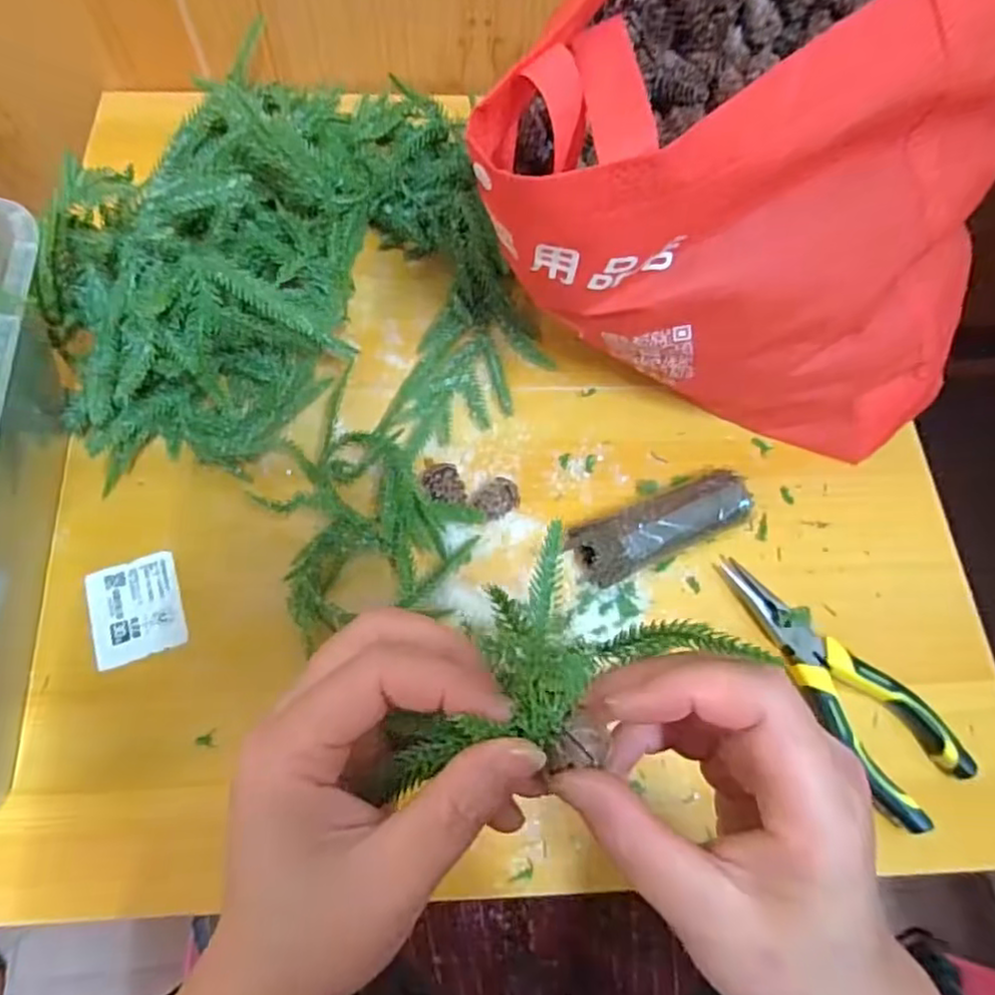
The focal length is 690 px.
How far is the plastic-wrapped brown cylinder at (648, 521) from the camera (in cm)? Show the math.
Edges: (576, 563), (748, 489)
Physical size across the line of sight ~ 11.2 cm
Size in the image = sqrt((748 - 576)**2 + (563 - 489)**2) = 187 px
Distance = focal length * physical size / size in the image = 690 * 11.2 / 187 = 41.3 cm
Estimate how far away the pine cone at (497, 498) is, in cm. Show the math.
Edges: (475, 509), (515, 482)
Physical size across the line of sight ~ 2.9 cm
Size in the image = sqrt((515 - 475)**2 + (509 - 482)**2) = 48 px
Distance = focal length * physical size / size in the image = 690 * 2.9 / 48 = 41.7 cm
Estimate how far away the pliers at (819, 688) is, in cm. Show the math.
Edges: (728, 557), (932, 830)
Physical size across the line of sight ~ 18.9 cm
Size in the image = sqrt((932 - 728)**2 + (830 - 557)**2) = 341 px
Distance = focal length * physical size / size in the image = 690 * 18.9 / 341 = 38.2 cm
